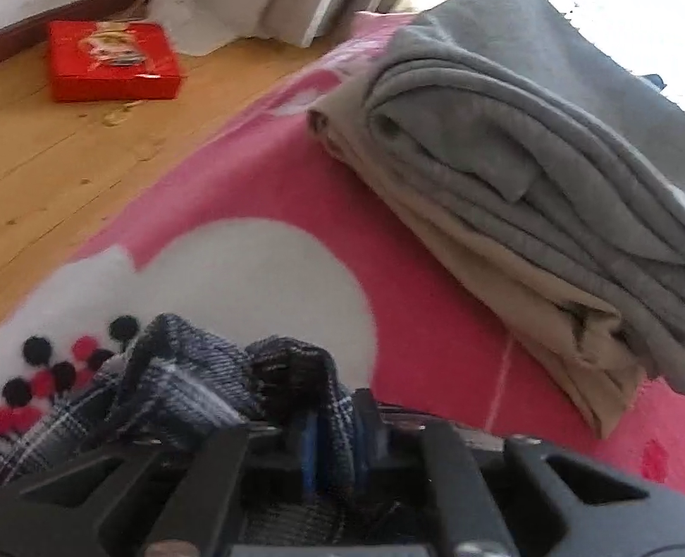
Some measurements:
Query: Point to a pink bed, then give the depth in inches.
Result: (255, 192), 9.0 inches
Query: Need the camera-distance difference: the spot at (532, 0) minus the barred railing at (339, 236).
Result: No barred railing in this image
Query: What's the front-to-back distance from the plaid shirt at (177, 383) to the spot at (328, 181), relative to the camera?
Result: ~5.5 inches
